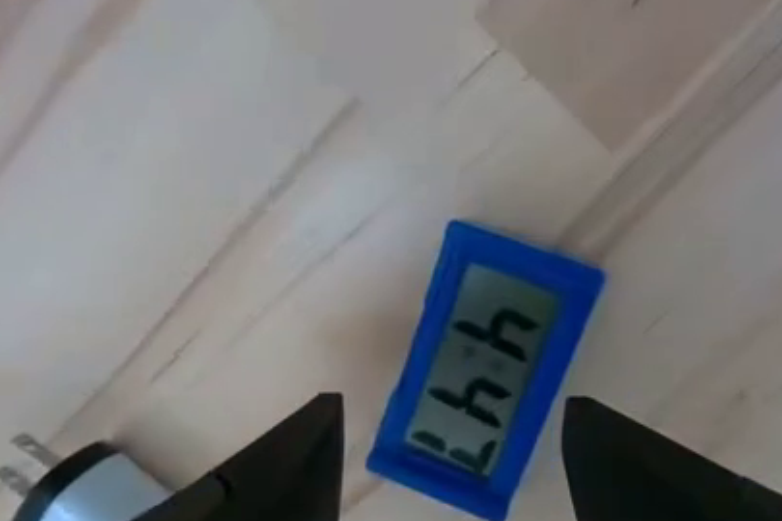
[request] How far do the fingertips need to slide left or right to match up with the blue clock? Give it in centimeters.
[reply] 0.8 to the right
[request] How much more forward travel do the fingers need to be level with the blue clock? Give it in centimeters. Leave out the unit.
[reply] 3.0
